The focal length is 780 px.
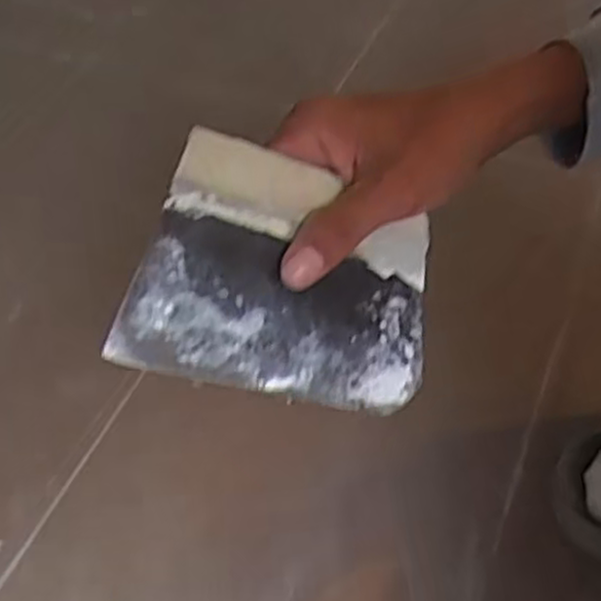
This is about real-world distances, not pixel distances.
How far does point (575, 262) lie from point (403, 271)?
0.40 metres

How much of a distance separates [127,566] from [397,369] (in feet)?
0.93

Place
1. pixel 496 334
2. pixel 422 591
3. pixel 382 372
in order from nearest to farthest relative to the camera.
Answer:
pixel 382 372 → pixel 422 591 → pixel 496 334

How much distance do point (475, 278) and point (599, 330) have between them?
120mm

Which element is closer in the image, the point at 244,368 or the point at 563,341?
the point at 244,368

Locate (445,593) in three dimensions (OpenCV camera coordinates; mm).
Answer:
(96, 194, 512)

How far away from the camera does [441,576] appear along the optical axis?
0.52 metres

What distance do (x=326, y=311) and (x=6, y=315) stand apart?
41.2 centimetres

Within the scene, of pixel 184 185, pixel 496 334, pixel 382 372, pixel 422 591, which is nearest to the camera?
pixel 184 185

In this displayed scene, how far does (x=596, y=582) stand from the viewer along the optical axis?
0.52 metres

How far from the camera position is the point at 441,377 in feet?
2.20

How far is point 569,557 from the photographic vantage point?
20.61 inches

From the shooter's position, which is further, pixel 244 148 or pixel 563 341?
pixel 563 341

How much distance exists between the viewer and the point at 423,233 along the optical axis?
0.35 metres

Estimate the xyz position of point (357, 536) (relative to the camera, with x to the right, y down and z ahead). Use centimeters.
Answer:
(4.0, 16.3, 53.3)

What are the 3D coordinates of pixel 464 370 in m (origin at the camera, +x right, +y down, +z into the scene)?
(0.141, 0.061, 0.677)

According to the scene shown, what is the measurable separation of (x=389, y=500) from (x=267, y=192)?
0.955ft

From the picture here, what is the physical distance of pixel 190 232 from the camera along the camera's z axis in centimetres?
31.5

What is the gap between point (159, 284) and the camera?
30.8 cm

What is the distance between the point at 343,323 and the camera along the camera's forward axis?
1.122 ft

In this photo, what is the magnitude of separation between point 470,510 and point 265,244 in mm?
303

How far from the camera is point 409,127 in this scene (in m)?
0.34

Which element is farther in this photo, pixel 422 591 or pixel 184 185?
pixel 422 591
